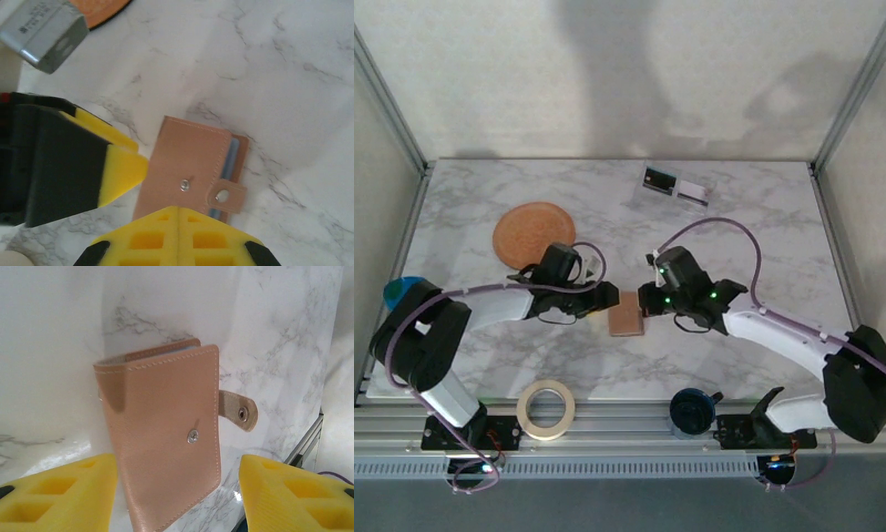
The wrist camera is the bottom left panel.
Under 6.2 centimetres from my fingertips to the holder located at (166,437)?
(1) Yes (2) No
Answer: (1) Yes
